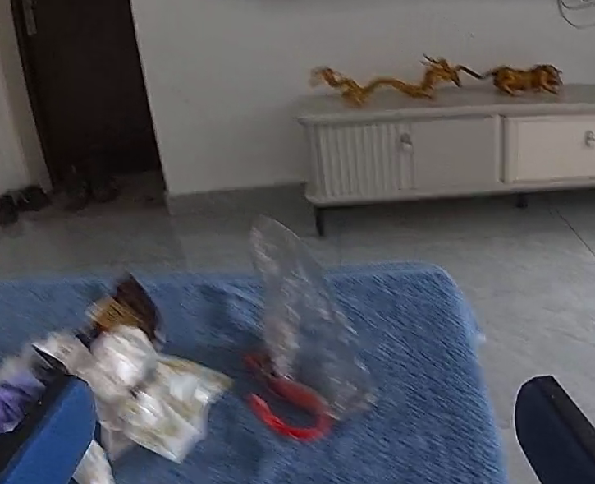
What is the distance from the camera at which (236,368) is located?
1.400 feet

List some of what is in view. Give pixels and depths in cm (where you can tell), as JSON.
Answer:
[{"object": "red strip", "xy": [303, 434], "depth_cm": 34.2}, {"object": "clear plastic bag", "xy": [306, 330]}]

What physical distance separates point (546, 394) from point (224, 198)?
1.917 metres

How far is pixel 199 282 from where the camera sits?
1.850 feet

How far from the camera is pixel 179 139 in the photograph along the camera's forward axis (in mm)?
1893

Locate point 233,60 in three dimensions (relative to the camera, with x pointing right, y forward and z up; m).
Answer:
(-0.230, 1.715, 0.646)

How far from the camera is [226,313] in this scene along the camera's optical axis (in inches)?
19.75

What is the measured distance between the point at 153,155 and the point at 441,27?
1.570m

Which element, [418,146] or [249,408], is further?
[418,146]

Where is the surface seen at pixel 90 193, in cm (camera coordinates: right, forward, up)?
(-102.1, 234.3, 23.6)

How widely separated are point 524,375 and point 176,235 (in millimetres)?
1336

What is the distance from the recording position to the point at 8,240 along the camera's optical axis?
6.950ft

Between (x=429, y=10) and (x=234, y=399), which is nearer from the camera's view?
(x=234, y=399)

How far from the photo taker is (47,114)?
2503 millimetres

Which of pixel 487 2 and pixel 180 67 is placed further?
pixel 180 67

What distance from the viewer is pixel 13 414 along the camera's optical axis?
14.40 inches

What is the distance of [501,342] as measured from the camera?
109.1cm

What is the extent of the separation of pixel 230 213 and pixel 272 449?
5.498ft
